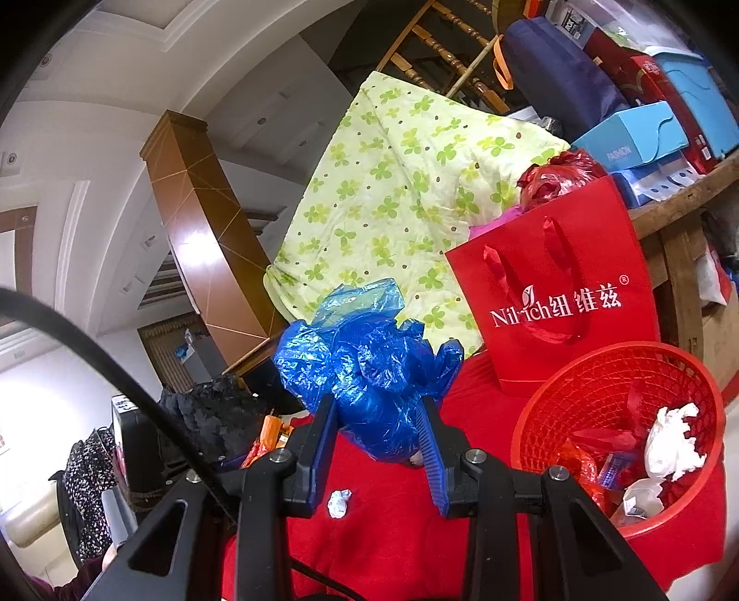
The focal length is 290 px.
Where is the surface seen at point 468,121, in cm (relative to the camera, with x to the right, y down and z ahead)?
(31.0, -67.2, 72.1)

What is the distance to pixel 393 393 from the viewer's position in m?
0.113

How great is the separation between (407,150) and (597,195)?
88.8 cm

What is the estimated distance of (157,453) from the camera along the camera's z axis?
120 millimetres

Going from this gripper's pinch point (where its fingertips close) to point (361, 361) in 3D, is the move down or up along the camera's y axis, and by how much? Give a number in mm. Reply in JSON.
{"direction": "up", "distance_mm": 22}

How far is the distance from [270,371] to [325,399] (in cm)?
135.2

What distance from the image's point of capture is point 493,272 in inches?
17.08

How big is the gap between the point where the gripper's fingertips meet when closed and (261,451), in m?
0.172

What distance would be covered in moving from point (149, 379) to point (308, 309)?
387.3cm

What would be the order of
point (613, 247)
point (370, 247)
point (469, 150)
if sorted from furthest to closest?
point (370, 247) > point (469, 150) > point (613, 247)

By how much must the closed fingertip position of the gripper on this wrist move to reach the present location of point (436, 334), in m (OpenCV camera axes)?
(0.246, -0.002, 0.981)

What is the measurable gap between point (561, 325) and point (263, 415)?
1172 mm

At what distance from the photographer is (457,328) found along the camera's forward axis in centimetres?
107.4

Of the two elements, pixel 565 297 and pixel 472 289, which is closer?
pixel 565 297

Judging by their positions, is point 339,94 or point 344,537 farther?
point 339,94

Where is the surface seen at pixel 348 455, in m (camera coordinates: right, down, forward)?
(-0.073, 0.366, 0.745)

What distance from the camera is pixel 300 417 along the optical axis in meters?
1.172

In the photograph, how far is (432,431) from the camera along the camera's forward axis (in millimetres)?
88

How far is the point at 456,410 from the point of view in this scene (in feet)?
2.104

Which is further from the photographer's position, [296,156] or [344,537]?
[296,156]

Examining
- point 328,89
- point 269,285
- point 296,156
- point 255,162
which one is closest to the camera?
point 269,285

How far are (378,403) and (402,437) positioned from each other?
0.019 metres

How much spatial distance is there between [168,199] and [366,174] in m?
1.253

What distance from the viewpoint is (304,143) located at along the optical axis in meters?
2.985

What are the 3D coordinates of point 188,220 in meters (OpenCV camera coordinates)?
(-1.056, -0.599, 1.280)

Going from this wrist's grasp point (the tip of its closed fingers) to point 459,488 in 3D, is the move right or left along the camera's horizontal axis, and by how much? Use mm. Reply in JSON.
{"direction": "right", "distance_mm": 22}

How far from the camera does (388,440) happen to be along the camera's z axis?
11.3 cm
